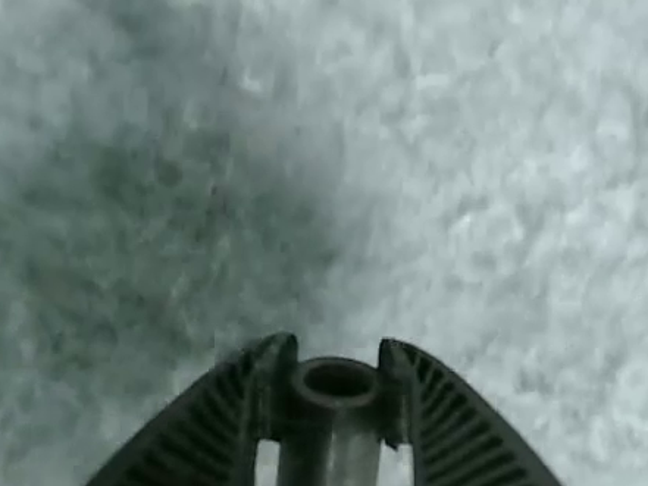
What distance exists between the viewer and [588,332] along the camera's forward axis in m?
0.164

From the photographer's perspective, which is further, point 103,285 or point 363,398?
point 103,285

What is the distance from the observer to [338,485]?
11.6cm

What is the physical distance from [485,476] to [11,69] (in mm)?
135

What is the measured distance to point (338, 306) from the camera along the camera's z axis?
6.18 inches

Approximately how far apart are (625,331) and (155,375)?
0.378 ft

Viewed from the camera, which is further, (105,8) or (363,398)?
(105,8)

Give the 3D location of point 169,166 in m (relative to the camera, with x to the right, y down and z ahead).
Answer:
(-0.036, -0.018, 0.158)

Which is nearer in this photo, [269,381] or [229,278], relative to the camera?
[269,381]

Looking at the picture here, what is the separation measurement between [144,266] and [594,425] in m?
0.114

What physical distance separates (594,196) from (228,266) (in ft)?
0.317

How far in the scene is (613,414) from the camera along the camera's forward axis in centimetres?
16.1

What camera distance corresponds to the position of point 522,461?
0.091 meters

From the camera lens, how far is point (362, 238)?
0.527 feet

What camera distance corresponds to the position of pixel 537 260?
166 millimetres

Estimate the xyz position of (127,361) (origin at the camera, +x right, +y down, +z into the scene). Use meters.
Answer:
(-0.042, 0.026, 0.148)

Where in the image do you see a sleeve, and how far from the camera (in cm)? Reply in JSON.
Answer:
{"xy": [328, 467], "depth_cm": 11.4}

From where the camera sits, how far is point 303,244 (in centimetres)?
15.8
